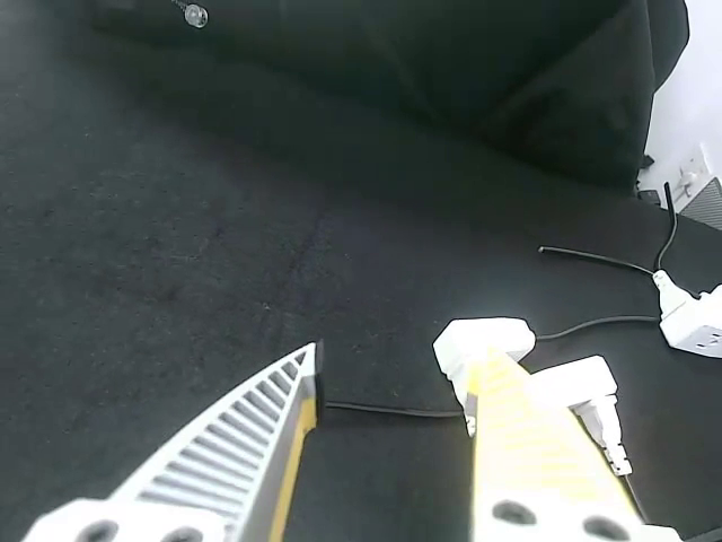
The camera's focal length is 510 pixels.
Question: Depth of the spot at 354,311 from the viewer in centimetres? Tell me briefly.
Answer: That's 29.2 centimetres.

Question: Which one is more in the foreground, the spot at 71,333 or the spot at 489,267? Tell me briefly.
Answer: The spot at 71,333, it seems.

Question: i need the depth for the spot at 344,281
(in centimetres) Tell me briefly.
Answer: About 30.4 centimetres from the camera.

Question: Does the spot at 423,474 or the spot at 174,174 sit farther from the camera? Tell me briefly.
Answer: My answer is the spot at 174,174.

